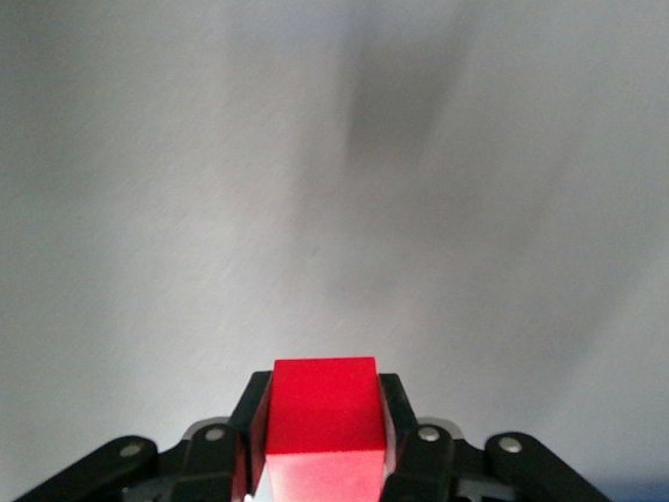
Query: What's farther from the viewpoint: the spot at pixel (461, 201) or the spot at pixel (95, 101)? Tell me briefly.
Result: The spot at pixel (461, 201) sits farther back.
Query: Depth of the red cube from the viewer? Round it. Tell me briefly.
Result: Maybe 13 cm.
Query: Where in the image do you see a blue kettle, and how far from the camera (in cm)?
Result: The camera can't see the blue kettle from here.
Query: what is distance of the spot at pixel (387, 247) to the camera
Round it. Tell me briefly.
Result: The depth is 26 cm.
